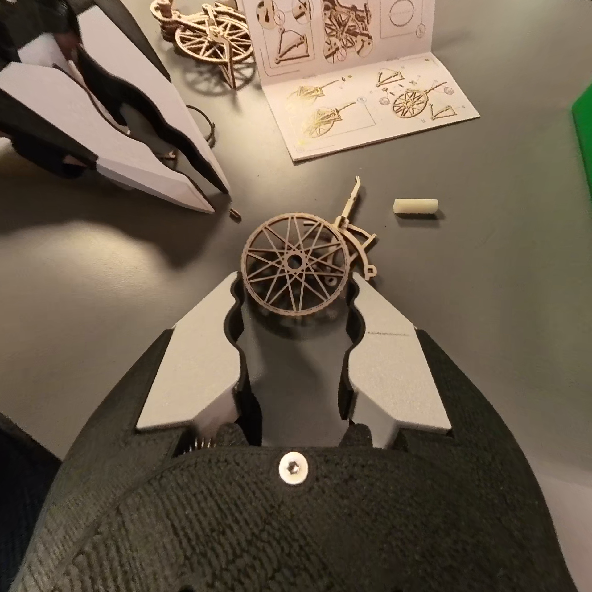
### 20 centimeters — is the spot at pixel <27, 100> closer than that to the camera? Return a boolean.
true

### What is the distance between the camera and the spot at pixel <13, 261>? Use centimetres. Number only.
16.2

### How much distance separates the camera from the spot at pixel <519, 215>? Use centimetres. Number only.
17.7

